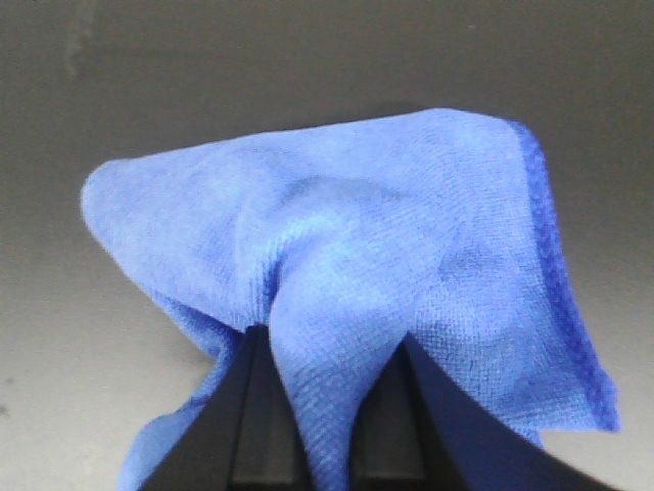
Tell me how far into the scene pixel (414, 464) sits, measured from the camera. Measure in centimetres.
8 centimetres

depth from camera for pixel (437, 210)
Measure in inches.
6 inches

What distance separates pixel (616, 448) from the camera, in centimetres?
16 centimetres

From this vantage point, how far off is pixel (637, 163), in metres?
0.18 metres

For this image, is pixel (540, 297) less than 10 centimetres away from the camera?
No

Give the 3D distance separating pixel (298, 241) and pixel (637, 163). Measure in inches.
5 inches

